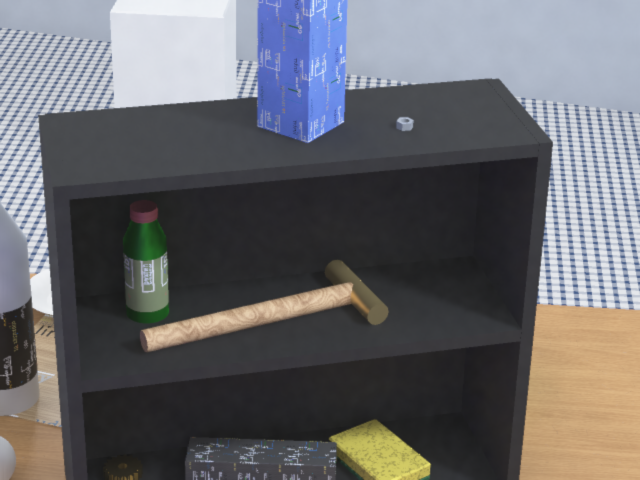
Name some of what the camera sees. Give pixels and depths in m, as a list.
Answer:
- hammer [272, 311]: 1.764 m
- sponge [378, 454]: 1.914 m

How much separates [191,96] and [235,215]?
2.03 meters

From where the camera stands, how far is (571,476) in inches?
76.68

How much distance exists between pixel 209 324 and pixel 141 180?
228mm

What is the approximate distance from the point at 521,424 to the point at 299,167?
1.487 feet

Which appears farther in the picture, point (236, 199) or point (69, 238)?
point (236, 199)

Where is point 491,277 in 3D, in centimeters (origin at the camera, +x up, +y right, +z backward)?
(-4.4, 20.3, -186.3)

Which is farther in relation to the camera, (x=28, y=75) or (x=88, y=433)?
(x=28, y=75)

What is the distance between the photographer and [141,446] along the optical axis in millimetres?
1944

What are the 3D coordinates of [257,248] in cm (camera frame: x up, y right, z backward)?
(-1.0, -7.3, -184.7)

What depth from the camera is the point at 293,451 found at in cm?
189.0

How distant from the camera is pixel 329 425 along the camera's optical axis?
1997 millimetres

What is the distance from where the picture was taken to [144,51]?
12.361 ft

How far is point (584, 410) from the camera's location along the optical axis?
2.07m

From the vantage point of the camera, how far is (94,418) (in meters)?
1.91

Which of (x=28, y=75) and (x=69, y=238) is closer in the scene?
(x=69, y=238)

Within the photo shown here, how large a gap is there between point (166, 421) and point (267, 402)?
127 millimetres

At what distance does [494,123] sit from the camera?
5.601ft
